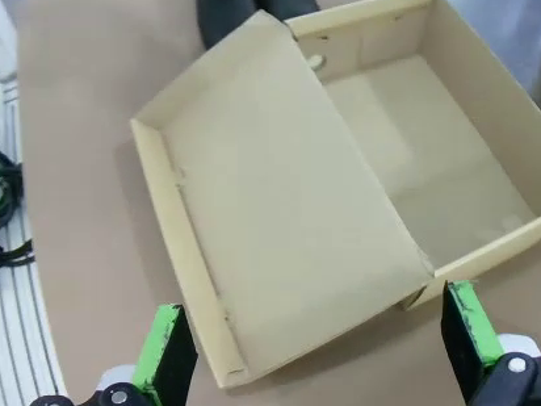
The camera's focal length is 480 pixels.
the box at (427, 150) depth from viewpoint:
56.6 centimeters
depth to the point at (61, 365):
47.0 centimeters
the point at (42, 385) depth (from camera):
58.5 centimeters
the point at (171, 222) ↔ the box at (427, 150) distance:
31.9 centimeters
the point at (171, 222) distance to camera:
50.7 centimeters
